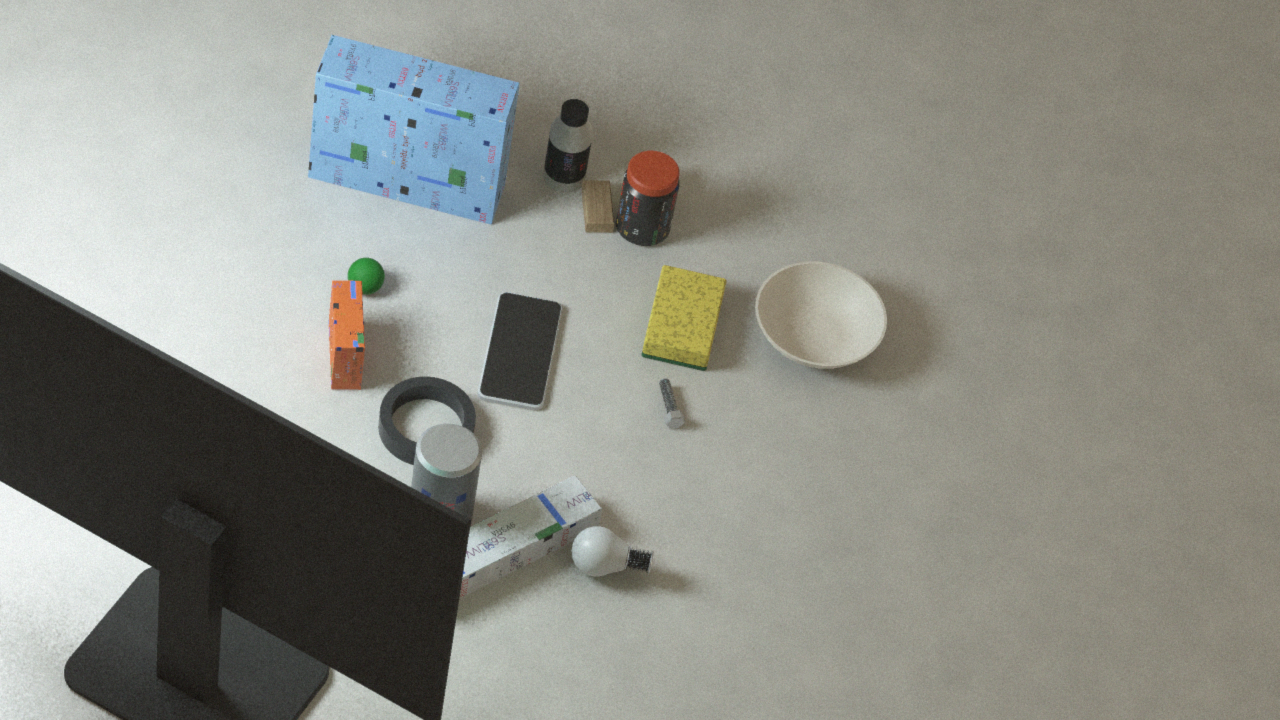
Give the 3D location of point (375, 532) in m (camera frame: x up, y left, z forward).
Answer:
(-0.152, 0.232, 3.041)

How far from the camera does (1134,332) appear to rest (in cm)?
380.8

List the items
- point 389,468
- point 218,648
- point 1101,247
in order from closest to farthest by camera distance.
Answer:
point 218,648
point 389,468
point 1101,247

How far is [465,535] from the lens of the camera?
2972 millimetres

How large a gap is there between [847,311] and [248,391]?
2.158 ft

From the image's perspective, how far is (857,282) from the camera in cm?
375.7

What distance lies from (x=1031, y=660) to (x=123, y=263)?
104.6cm

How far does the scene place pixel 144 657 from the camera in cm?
338.1

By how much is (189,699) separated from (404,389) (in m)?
0.432

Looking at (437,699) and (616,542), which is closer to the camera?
(437,699)

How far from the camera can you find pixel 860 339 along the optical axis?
12.265 ft

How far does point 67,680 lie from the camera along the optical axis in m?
3.356

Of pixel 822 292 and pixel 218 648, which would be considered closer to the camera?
pixel 218 648

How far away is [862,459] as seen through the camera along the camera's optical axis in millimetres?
3653

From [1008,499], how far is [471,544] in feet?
1.913

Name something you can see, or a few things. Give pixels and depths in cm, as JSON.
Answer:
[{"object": "can", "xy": [448, 466], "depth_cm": 342.9}]

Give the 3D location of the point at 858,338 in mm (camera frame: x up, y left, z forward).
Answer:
(23, -236, 3741)

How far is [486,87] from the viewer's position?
3.681 metres
